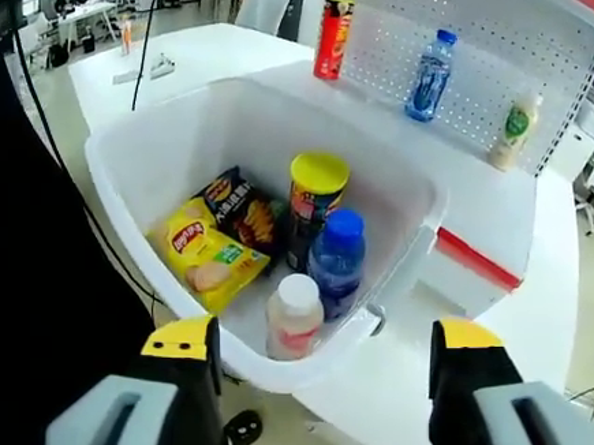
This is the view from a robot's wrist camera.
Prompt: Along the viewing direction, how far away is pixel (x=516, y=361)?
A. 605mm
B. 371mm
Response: B. 371mm

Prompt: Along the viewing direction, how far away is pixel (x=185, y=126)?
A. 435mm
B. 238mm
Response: A. 435mm

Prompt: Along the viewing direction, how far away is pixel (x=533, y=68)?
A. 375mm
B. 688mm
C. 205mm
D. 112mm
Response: A. 375mm

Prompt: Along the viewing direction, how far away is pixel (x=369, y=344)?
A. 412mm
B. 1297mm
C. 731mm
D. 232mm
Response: A. 412mm

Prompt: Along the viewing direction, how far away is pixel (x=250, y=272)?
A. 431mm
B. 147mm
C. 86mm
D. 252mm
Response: A. 431mm

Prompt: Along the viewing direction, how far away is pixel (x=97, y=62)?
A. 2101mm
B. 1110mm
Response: B. 1110mm

